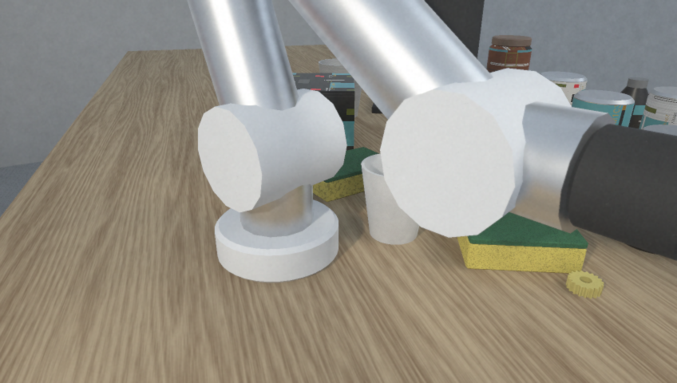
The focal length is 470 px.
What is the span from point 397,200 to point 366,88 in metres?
0.080

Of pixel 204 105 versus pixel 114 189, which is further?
pixel 204 105

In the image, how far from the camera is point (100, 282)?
0.416 metres

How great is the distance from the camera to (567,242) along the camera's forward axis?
417 mm

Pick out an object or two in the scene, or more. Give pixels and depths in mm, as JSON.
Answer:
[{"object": "sponge", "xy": [524, 247], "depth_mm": 423}, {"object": "gear", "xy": [584, 284], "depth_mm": 400}]

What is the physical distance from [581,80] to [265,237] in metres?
0.581

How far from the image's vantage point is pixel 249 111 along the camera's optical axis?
0.373 meters

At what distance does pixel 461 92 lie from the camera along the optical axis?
25.7 cm

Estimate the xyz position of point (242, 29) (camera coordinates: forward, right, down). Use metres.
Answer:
(0.374, -0.077, -0.130)

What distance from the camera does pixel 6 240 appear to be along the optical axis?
0.483 metres

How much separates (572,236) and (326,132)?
0.801 ft

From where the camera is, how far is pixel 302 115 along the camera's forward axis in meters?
0.397

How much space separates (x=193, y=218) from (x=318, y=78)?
0.359m

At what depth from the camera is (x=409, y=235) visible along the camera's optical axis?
47.6 cm

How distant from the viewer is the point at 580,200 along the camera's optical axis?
0.240 metres

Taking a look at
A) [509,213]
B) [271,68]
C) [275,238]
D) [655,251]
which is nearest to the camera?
[655,251]

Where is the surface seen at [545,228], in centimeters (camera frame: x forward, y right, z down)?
(44.1, 19.6, 3.5)

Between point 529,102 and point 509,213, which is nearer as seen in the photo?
point 529,102
